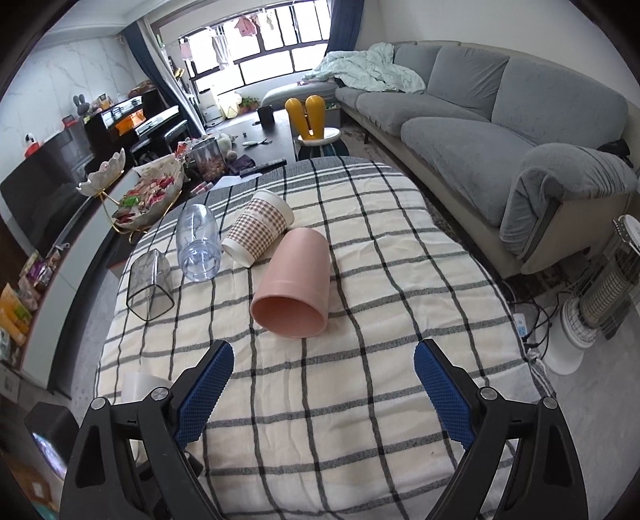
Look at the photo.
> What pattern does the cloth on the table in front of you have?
It has a grid of dark lines on a cream background.
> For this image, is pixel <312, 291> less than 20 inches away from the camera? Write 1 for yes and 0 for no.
1
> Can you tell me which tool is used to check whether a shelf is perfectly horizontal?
A spirit level
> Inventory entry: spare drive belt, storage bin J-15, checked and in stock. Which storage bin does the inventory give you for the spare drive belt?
Bin J-15
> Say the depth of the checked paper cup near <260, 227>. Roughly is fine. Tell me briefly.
I'd say 12 inches.
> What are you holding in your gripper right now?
Nothing; my gripper is open and empty.
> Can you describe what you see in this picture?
Several cups lie on a cloth-covered table between my open gripper fingers, in a living room with a sofa, a television and a bright window.
